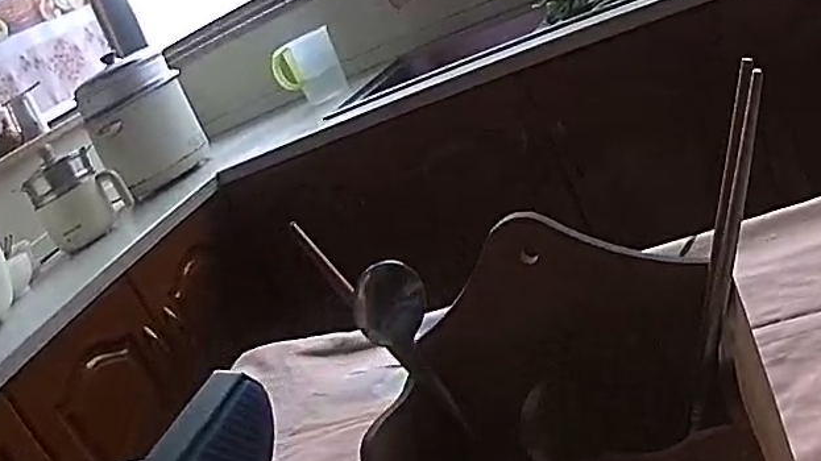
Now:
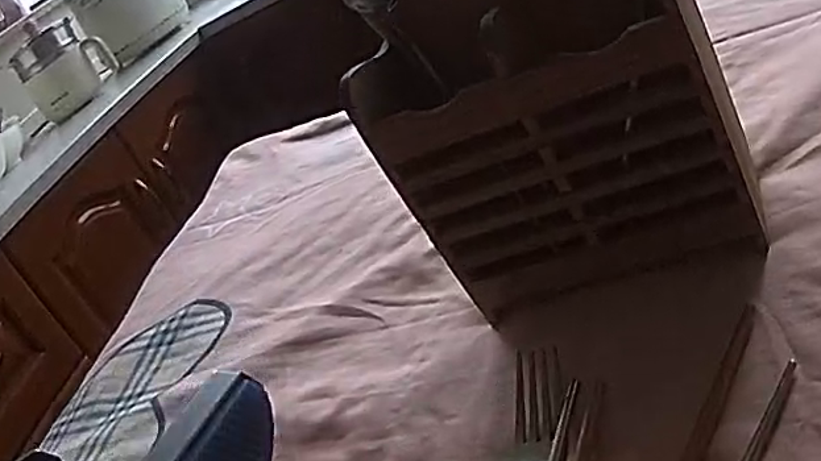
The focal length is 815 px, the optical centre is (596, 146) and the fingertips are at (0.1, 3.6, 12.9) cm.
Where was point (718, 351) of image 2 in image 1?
out of view
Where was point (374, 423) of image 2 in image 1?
out of view
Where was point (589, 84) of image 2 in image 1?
out of view
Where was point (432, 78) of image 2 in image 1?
[461, 426]
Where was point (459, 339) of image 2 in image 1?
out of view
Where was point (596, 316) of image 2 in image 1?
out of view
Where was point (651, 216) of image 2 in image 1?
out of view
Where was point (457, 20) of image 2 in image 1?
[493, 371]
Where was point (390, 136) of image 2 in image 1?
out of view
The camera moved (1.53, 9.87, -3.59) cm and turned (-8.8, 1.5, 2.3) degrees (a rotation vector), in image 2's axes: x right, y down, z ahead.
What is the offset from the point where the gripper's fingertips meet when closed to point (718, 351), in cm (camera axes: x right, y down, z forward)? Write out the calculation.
Match in image 1: out of view, so can't triangulate
Depth ≈ 30.5 cm
Right of the camera ≈ 4.7 cm
Down from the camera ≈ 7.9 cm
From the fingertips = (right, down, depth) - fingertips = (4.7, 7.9, 30.5) - (0.1, 3.6, 12.9) = (4.6, 4.3, 17.6) cm
Would closing now pinch that exact spot? no
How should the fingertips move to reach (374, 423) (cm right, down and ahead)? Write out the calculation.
Match in image 1: out of view, so can't triangulate
Depth ≈ 34.7 cm
Right of the camera ≈ -10.1 cm
Down from the camera ≈ 12.6 cm
From the fingertips = (right, down, depth) - fingertips = (-10.1, 12.6, 34.7) - (0.1, 3.6, 12.9) = (-10.2, 9.0, 21.8) cm
Would closing now pinch that exact spot? no
